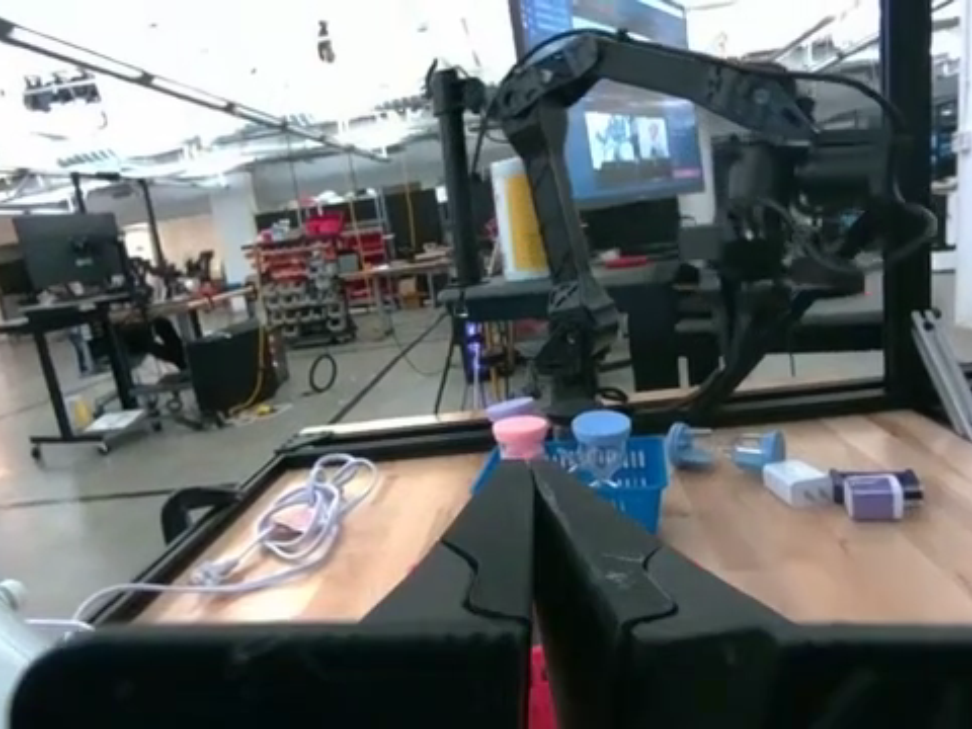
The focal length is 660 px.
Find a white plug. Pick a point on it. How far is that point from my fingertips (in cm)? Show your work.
Where the fingertips would meet: pixel (534, 485), depth ≈ 11.0 cm
White plug: pixel (798, 482), depth ≈ 53.0 cm
Forward = object depth - fingertip depth = 53.0 - 11.0 = 42.0 cm
Right of the fingertips ≈ 25.4 cm
Down from the fingertips ≈ 7.2 cm
Distance = √(forward² + right² + down²) = √(42.0² + 25.4² + 7.2²) = 49.6 cm
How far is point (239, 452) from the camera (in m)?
3.632
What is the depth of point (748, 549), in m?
0.482
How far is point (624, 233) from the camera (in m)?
1.303
